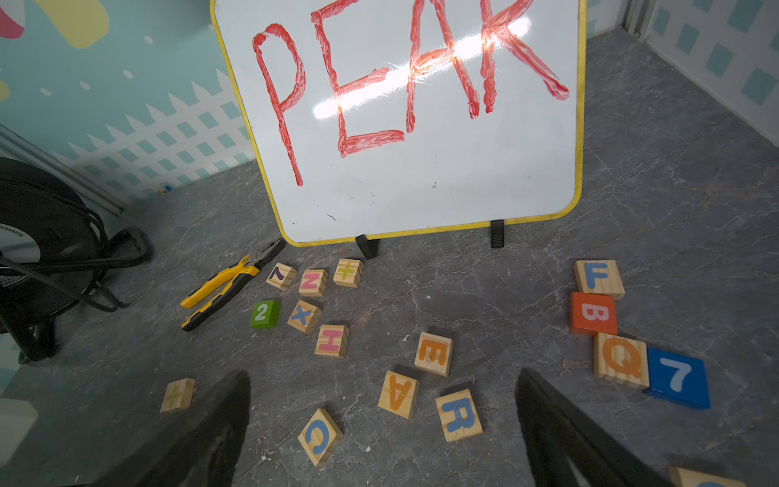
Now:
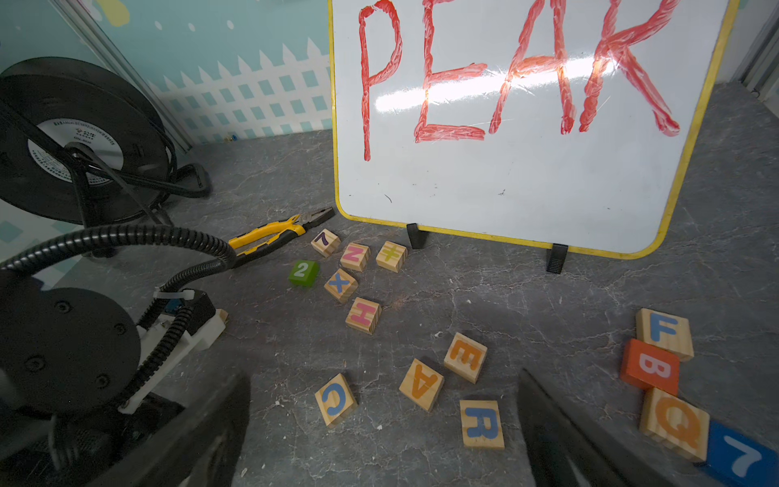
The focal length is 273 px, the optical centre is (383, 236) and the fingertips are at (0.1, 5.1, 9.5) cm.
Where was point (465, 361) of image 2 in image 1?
[434, 359]
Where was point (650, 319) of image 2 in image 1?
[585, 270]
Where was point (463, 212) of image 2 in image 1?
[405, 212]
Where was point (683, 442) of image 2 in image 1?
[629, 376]
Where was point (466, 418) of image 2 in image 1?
[444, 415]
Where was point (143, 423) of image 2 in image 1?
out of view
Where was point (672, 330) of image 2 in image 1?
[604, 275]
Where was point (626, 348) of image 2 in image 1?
[570, 302]
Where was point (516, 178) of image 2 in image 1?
[442, 169]
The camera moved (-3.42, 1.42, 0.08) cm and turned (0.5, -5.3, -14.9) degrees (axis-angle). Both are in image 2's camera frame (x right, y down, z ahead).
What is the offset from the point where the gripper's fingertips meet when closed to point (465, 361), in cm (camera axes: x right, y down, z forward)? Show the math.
In image 1: (434, 359)
Lens distortion: small
Without the rotation = (434, 359) rotated by (-0.5, 5.3, 14.9) degrees = (426, 376)
Shift in x = 426 - 465 = -39 px
Pixels from centre = 426 - 383 = 43 px
Depth = (focal length · move right - pixels from centre · move ahead) / shift = (273 · (-3.42) - 43 · 0.08) / (-39) = (-933.66 - 3.44) / (-39) = -937.1 / (-39) = 24.0 cm
Right of the camera ≈ 7.3 cm
Down from the camera ≈ 10.3 cm
Offset = (right, down, depth) - fingertips = (7.3, 10.3, 24.0) - (0.1, 5.1, 9.5) = (7.2, 5.2, 14.5) cm
Between the fingers? no
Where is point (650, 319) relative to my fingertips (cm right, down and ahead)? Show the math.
In image 1: (585, 270)
Lens distortion: small
Without the rotation = (585, 270) rotated by (-0.5, 5.3, 14.9) degrees = (610, 333)
Shift in x = 610 - 650 = -40 px
Pixels from centre = 610 - 383 = 227 px
Depth = (focal length · move right - pixels from centre · move ahead) / shift = (273 · (-3.42) - 227 · 0.08) / (-40) = (-933.66 - 18.16) / (-40) = -951.82 / (-40) = 23.8 cm
Right of the camera ≈ 23.4 cm
Down from the camera ≈ 6.9 cm
Offset = (right, down, depth) - fingertips = (23.4, 6.9, 23.8) - (0.1, 5.1, 9.5) = (23.3, 1.8, 14.3) cm
Between the fingers? no
